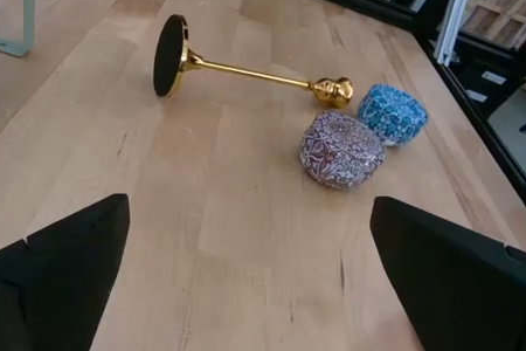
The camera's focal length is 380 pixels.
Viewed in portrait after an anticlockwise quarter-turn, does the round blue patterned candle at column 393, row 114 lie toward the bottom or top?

top

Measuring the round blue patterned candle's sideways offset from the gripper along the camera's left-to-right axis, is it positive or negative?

positive

